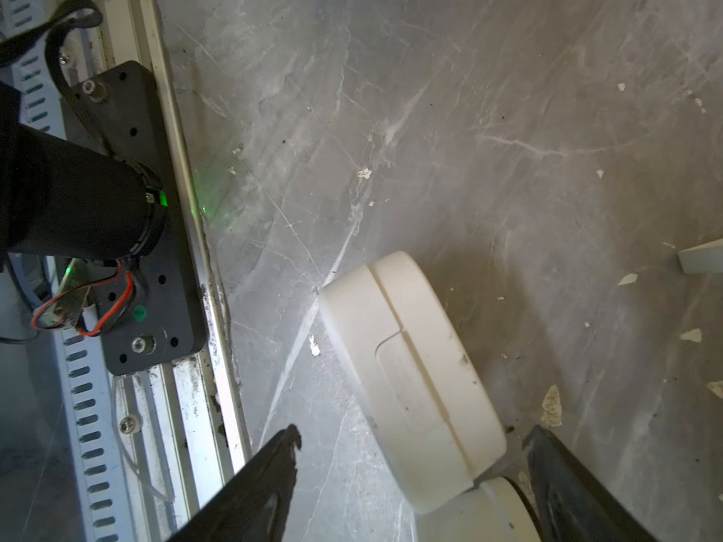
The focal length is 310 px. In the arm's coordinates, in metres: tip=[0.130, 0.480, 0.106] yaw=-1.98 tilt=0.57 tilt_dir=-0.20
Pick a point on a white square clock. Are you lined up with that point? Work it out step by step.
White square clock: pixel (410, 366)
Spot straight below the gripper: (415, 424)
Offset right in the image ≈ -0.002 m
Offset up in the image ≈ 0.019 m
Image right, in the arm's axes = (cos(yaw), sin(yaw)) = (cos(-1.98), sin(-1.98)) = (-0.398, -0.917)
Image up, in the arm's axes = (-sin(yaw), cos(yaw)) = (0.917, -0.398)
Move = offset right × image right + offset up × image up = -0.002 × (-0.398, -0.917) + 0.019 × (0.917, -0.398) = (0.018, -0.006) m
Goal = tip + move = (0.130, 0.480) + (0.018, -0.006) = (0.148, 0.474) m
Length of the move = √(0.018² + (-0.006)²) = 0.019 m
Lined up (within 0.02 m)? 0.019 < 0.02, so yes
